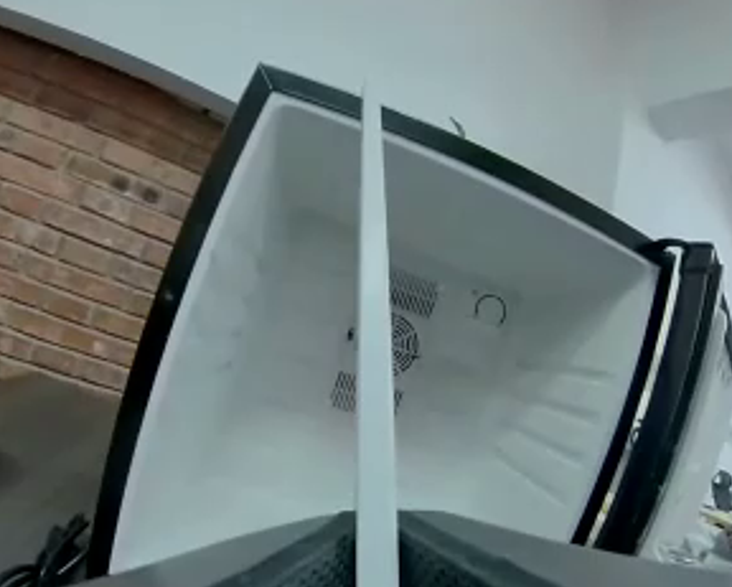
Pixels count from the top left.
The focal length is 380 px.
Quick check: how far is the spot at (x=158, y=519) from the spot at (x=446, y=392) (centimeters)? Reply in plain English. The distance is about 36 centimeters.
Let me know the depth of the spot at (x=275, y=484). [centimeters] Reply in plain English. Roughly 44 centimeters from the viewpoint.
Based on this photo, what's the distance between the spot at (x=329, y=237) and the spot at (x=275, y=484) (centimeters)? Reply in plain English. Around 32 centimeters.
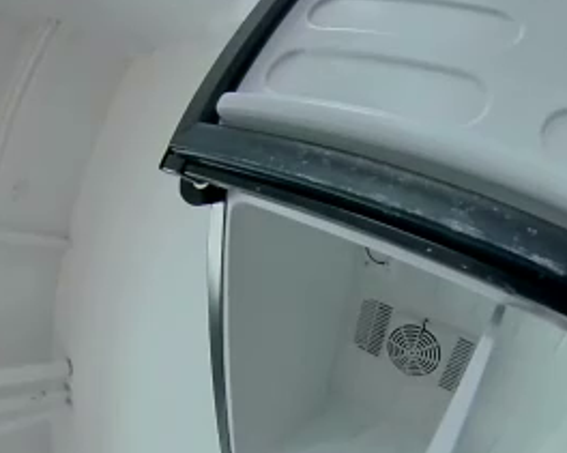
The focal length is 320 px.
Quick check: how far is the spot at (x=269, y=159) from the spot at (x=503, y=78) (centimeters)? Reply in plain English. The distance is about 12 centimeters.
Let me know the depth of the spot at (x=349, y=273). [centimeters] Reply in plain English. Roughly 43 centimeters from the viewpoint.
Based on this photo, what's the distance between the spot at (x=527, y=325) and the spot at (x=443, y=95) (centimeters)? Reply in plain English. Around 31 centimeters.
